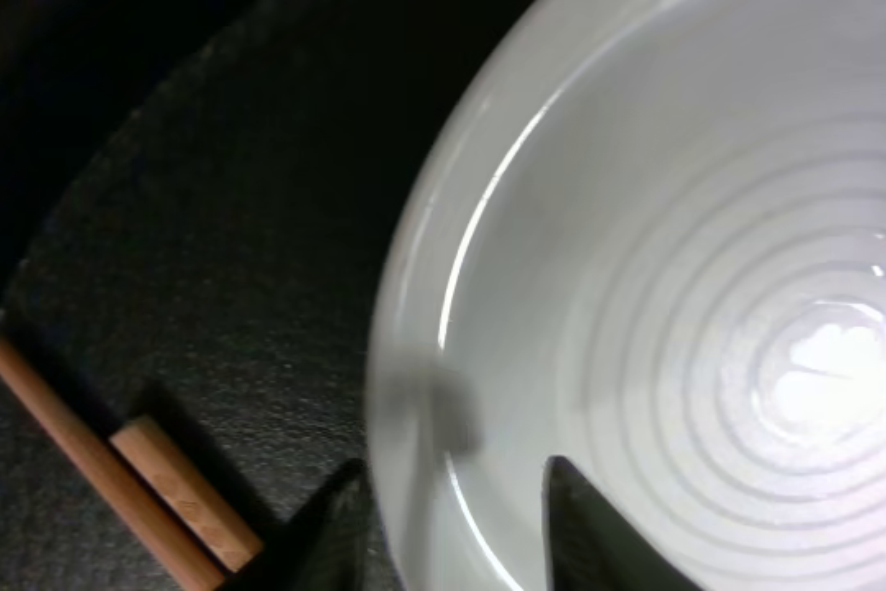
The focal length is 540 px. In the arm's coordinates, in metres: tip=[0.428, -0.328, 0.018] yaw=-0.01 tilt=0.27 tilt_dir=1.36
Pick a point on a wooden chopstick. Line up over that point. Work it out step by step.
Wooden chopstick: at (158, 531)
Spot straight below the gripper: (450, 438)
Gap right in the image ~ -0.061 m
Gap up in the image ~ -0.020 m
Image right, in the arm's axes = (cos(yaw), sin(yaw)) = (cos(-0.01), sin(-0.01)) = (1.000, -0.010)
Image up, in the arm's axes = (-sin(yaw), cos(yaw)) = (0.010, 1.000)
Move = gap right * image right + gap up * image up = -0.061 * (1.000, -0.010) + (-0.020) * (0.010, 1.000) = (-0.061, -0.019) m
New position = tip + move = (0.428, -0.328) + (-0.061, -0.019) = (0.367, -0.347) m
Length of the move = sqrt((-0.061)**2 + (-0.019)**2) = 0.064 m
Lined up before moving (within 0.02 m)? 0.064 >= 0.02, so no
